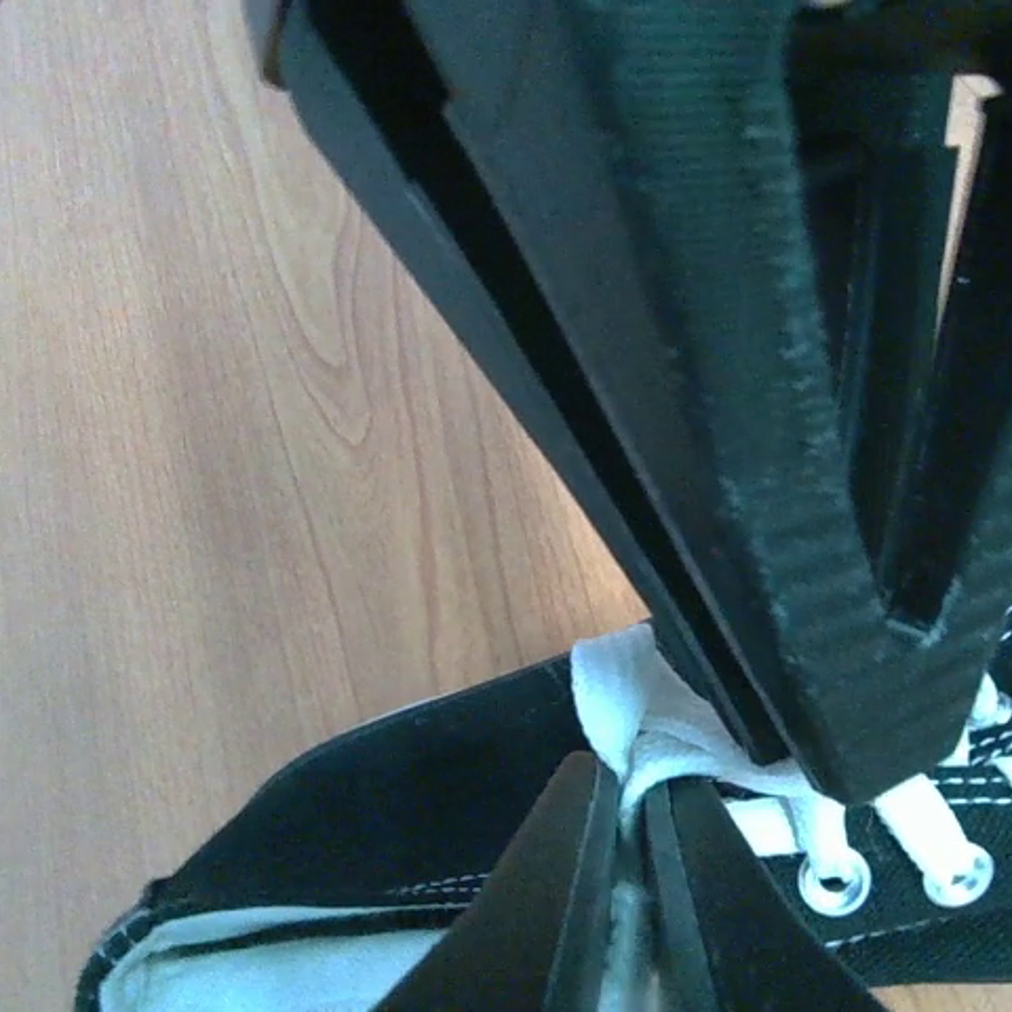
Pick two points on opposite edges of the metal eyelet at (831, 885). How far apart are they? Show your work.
Physical size: about 1.0 cm
Edges: (799, 892), (871, 878)
Size in the image = sqrt((871 - 799)^2 + (892 - 878)^2) = 73 px
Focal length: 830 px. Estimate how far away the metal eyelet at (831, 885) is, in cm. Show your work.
Distance = focal length * physical size / size in the image = 830 * 1.0 / 73 = 11.4 cm
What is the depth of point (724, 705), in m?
0.08
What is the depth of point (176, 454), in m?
0.23
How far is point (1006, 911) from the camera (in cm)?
12.4
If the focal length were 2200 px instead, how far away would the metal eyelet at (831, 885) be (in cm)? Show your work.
Distance = focal length * physical size / size in the image = 2200 * 1.0 / 73 = 30.1 cm
